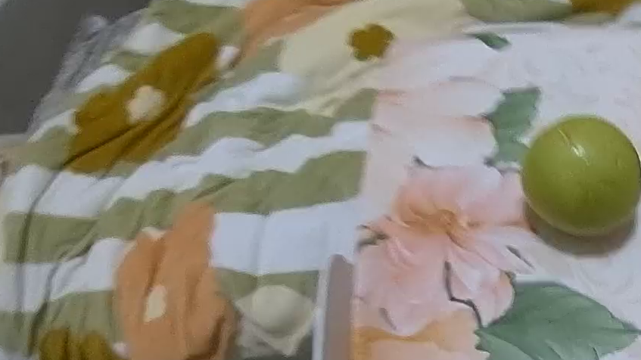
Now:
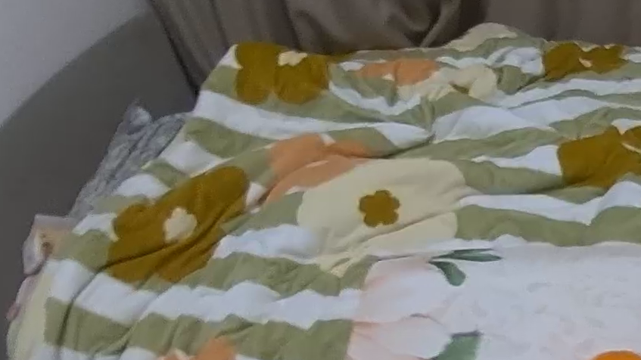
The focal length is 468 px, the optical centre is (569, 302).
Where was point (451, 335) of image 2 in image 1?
[503, 92]
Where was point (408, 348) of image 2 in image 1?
[451, 108]
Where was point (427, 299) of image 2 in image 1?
[468, 63]
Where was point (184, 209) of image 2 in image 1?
[150, 87]
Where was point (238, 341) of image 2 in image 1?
[218, 200]
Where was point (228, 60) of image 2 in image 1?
out of view
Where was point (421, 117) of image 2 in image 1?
out of view
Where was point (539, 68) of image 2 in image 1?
out of view
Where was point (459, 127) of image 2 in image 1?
out of view
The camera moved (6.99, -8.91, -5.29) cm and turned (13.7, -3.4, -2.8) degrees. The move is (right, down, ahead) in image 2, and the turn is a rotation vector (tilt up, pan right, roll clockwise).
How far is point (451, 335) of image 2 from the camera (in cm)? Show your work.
Same point in image 1: (503, 92)
Lens distortion: too large to triangulate
Depth ≈ 34.4 cm
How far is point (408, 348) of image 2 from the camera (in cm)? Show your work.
Same point in image 1: (451, 108)
Lens distortion: too large to triangulate
Depth ≈ 33.5 cm
